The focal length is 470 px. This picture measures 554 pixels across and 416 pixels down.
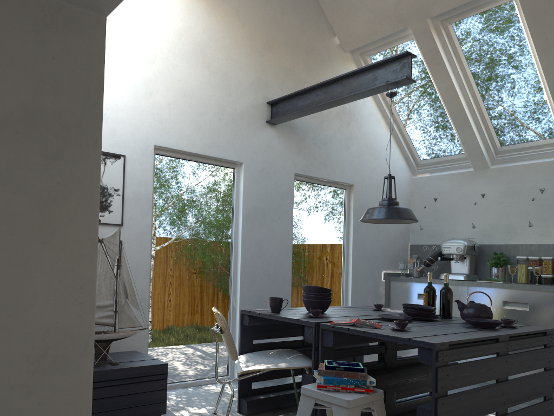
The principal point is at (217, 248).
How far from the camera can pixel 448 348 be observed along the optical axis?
248cm

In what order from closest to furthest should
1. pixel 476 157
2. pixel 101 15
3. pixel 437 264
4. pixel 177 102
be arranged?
pixel 101 15 < pixel 177 102 < pixel 476 157 < pixel 437 264

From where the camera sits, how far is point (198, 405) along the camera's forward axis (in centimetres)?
378

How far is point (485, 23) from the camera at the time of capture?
15.0ft

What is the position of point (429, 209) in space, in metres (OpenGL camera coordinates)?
(2.71, 0.50, -6.06)

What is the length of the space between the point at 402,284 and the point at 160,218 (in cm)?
321

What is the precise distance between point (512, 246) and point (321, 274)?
2125 mm

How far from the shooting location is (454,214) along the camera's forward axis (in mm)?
5799

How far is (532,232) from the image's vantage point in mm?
5100

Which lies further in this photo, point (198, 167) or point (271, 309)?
point (198, 167)

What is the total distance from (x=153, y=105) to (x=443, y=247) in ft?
12.0

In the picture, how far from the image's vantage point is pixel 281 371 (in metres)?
3.90

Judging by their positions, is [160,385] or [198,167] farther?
[198,167]

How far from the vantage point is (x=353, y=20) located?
17.0 feet

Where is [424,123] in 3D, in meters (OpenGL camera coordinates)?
(2.54, 1.52, -5.78)

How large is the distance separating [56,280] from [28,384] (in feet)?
1.29

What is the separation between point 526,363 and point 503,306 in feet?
6.88

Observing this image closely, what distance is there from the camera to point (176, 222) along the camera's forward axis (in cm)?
429

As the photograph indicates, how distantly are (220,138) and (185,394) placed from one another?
234 centimetres

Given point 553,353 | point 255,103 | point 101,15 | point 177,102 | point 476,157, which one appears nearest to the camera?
point 101,15

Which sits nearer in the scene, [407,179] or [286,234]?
[286,234]

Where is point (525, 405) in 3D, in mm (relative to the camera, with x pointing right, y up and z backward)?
(2688, -1383, -4172)

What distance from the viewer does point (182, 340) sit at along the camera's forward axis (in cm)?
432
